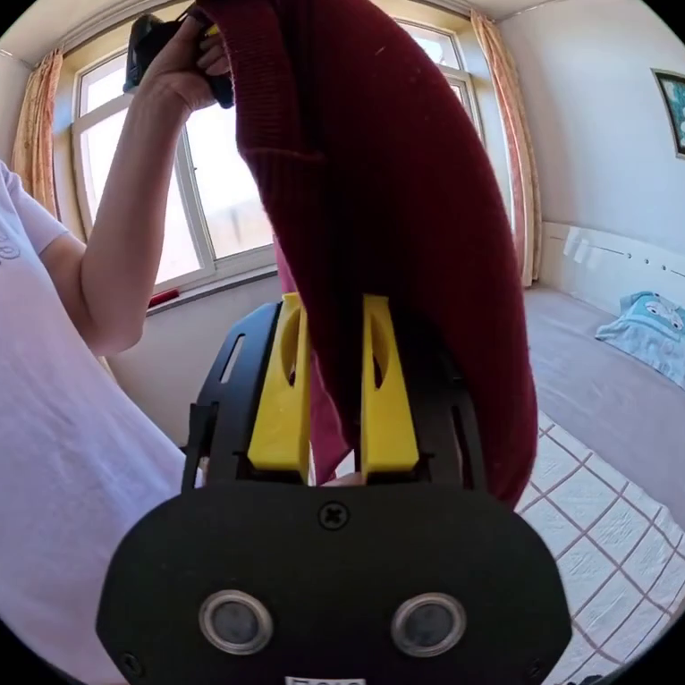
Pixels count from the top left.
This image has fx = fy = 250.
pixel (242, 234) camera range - 4.1 ft.
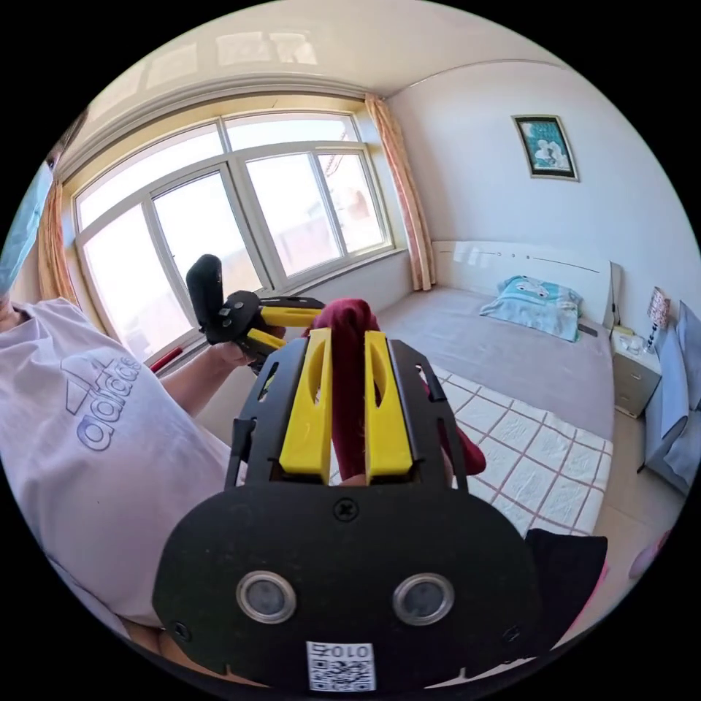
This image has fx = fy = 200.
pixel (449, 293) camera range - 6.2 ft.
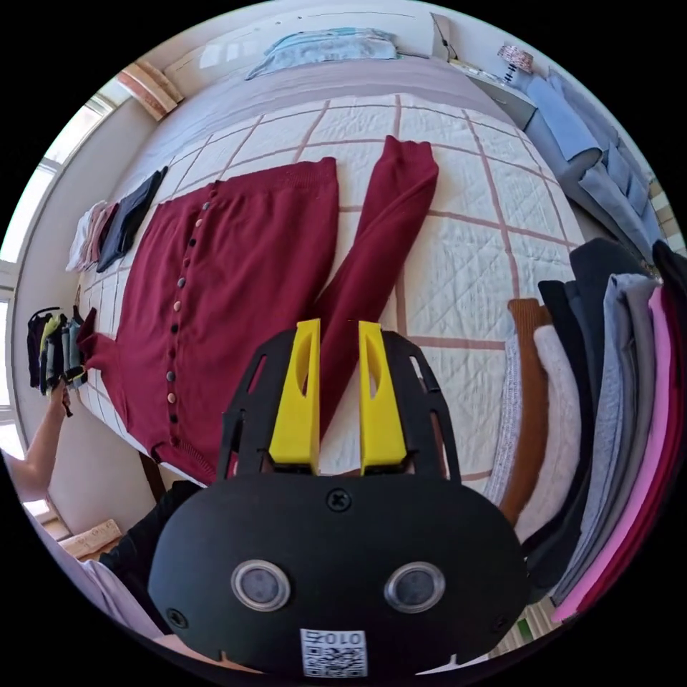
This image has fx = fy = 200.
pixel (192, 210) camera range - 0.9 ft.
